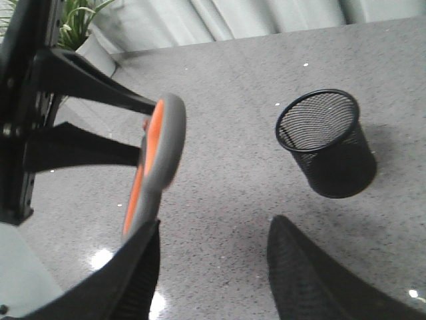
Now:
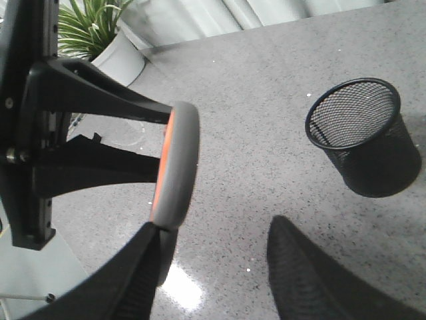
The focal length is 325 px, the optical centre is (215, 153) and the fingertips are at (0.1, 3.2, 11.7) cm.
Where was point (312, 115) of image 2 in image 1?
[281, 121]
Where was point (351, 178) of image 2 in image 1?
[315, 180]
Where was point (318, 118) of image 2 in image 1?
[287, 124]
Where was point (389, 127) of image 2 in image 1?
[349, 133]
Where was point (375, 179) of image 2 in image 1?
[337, 181]
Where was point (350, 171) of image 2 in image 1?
[314, 173]
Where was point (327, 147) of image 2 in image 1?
[294, 149]
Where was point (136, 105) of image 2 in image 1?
[125, 95]
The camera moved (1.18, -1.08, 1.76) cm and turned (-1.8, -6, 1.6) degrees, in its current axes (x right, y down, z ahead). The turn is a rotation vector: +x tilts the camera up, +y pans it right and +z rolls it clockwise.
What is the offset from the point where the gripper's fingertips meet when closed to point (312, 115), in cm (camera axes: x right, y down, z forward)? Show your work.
In image 1: (281, 121)
Lens distortion: small
Without the rotation = (281, 121) rotated by (1.8, 6, -1.6) degrees = (317, 107)
Parallax in y = 107 − 115 = -8 px, too small to triangulate
Estimated depth ≈ 34.8 cm
Right of the camera = (x − centre x) × depth ÷ focal length = (312 − 215) × 34.8 ÷ 325 = 10.4 cm
Down from the camera = (y − centre y) × depth ÷ focal length = (115 − 153) × 34.8 ÷ 325 = -4.1 cm
From the fingertips = (right, down, depth) − fingertips = (10.4, -4.1, 34.8) − (0.1, 3.2, 11.7) = (10.3, -7.3, 23.1) cm
Between the fingers? no
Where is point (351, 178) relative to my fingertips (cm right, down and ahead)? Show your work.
In image 1: (315, 180)
Lens distortion: small
Without the rotation = (315, 180) rotated by (1.8, 6, -1.6) degrees = (354, 167)
Parallax in y = 167 − 178 = -11 px
Pixels from centre = 167 − 153 = 14 px
Depth = (focal length × move down − pixels from centre × move ahead) ÷ parallax = (325 × (-1.08) − 14 × 1.76) ÷ (-11) = (-351 − 24.64) ÷ (-11) = -375.64 ÷ (-11) = 34.1 cm
Right of the camera = (x − centre x) × depth ÷ focal length = (351 − 215) × 34.1 ÷ 325 = 14.3 cm
Down from the camera = (y − centre y) × depth ÷ focal length = (178 − 153) × 34.1 ÷ 325 = 2.6 cm
From the fingertips = (right, down, depth) − fingertips = (14.3, 2.6, 34.1) − (0.1, 3.2, 11.7) = (14.2, -0.6, 22.4) cm
Between the fingers? no
